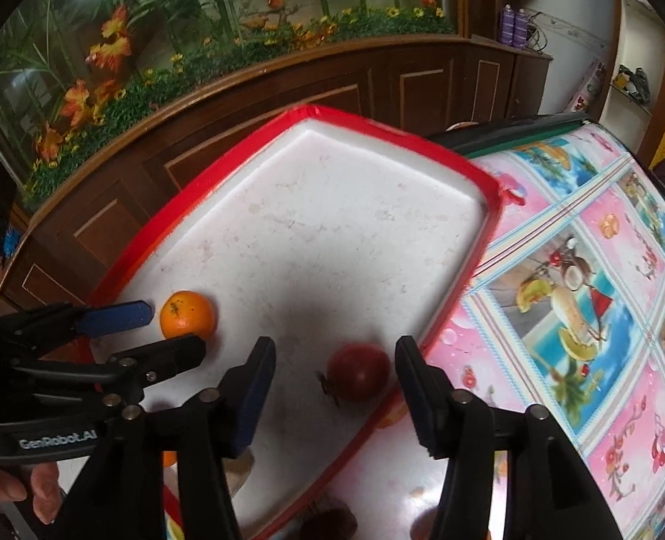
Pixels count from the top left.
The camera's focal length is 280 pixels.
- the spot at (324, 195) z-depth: 0.203 meters
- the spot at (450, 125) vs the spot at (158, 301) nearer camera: The spot at (158, 301)
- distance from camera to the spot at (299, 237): 0.186 meters
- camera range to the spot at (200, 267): 0.184 meters
